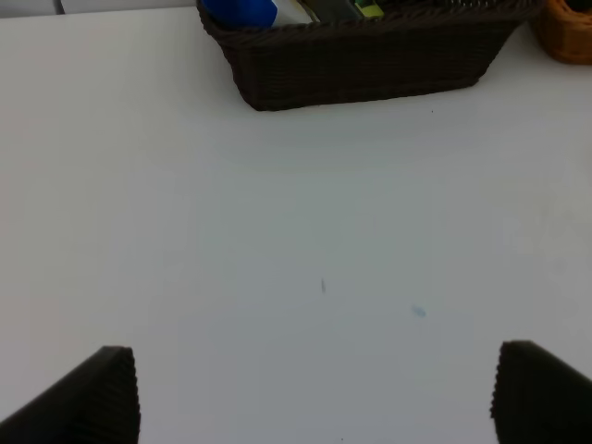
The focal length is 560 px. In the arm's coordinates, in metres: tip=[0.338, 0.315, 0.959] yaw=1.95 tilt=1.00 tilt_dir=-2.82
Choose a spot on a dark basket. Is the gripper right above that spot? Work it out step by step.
Dark basket: at (360, 65)
Spot straight below the gripper: below the image
Gap right in the image ≈ 0.072 m
Gap up in the image ≈ 0.356 m
Image right, in the arm's axes = (cos(yaw), sin(yaw)) = (cos(1.95), sin(1.95)) = (-0.370, 0.929)
Image up, in the arm's axes = (-sin(yaw), cos(yaw)) = (-0.929, -0.370)
Move = gap right · image right + gap up · image up = 0.072 · (-0.370, 0.929) + 0.356 · (-0.929, -0.370) = (-0.357, -0.065) m
Target = tip + move = (0.338, 0.315) + (-0.357, -0.065) = (-0.019, 0.250) m
Length of the move = √((-0.357)² + (-0.065)²) = 0.363 m
Lined up (within 0.02 m)? 0.363 ≥ 0.02, so no
